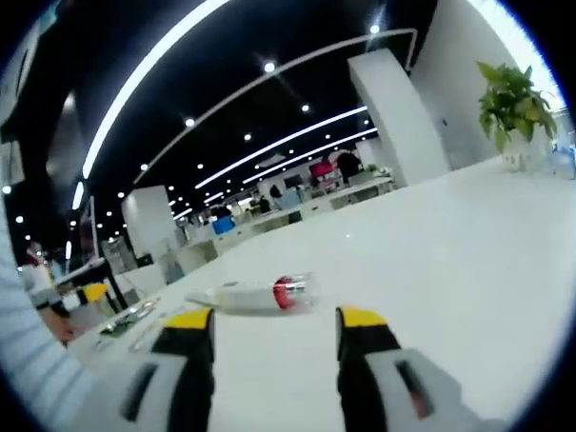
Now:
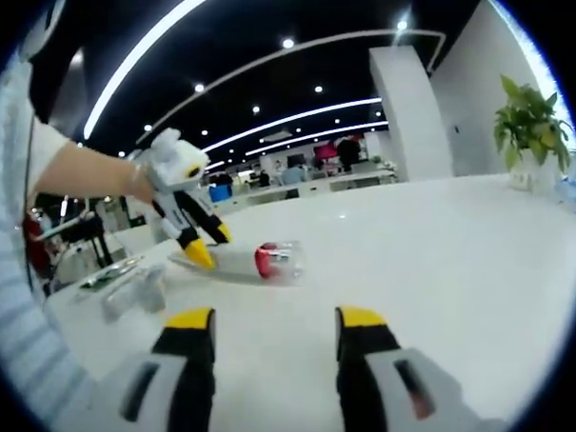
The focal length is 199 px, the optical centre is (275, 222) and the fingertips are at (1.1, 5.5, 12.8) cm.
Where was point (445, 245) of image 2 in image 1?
[447, 243]
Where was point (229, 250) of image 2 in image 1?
[248, 288]
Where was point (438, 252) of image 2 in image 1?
[441, 251]
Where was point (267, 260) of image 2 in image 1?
[284, 293]
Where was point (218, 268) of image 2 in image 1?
[239, 306]
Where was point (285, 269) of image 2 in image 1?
[302, 299]
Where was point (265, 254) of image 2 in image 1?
[282, 288]
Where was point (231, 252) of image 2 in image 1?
[251, 290]
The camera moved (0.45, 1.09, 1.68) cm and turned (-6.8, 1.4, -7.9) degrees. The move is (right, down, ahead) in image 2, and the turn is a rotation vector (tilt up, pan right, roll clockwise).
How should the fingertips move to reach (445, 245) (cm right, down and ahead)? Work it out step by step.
In image 1: (447, 243)
Lens distortion: too large to triangulate
Depth ≈ 18.8 cm
Right of the camera ≈ 22.0 cm
Down from the camera ≈ 3.0 cm
From the fingertips = (right, down, depth) - fingertips = (22.0, 3.0, 18.8) - (1.1, 5.5, 12.8) = (20.9, -2.5, 6.0) cm
Between the fingers? no
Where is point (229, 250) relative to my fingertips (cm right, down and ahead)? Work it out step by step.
In image 1: (248, 288)
Lens distortion: small
Corrected for the turn = (248, 288) rotated by (6.8, -1.4, 7.9) degrees = (237, 258)
Parallax in x = 237 - 229 = 8 px, too small to triangulate
Depth ≈ 25.0 cm
Right of the camera ≈ -5.9 cm
Down from the camera ≈ 3.7 cm
From the fingertips = (right, down, depth) - fingertips = (-5.9, 3.7, 25.0) - (1.1, 5.5, 12.8) = (-7.0, -1.8, 12.2) cm
Between the fingers? no
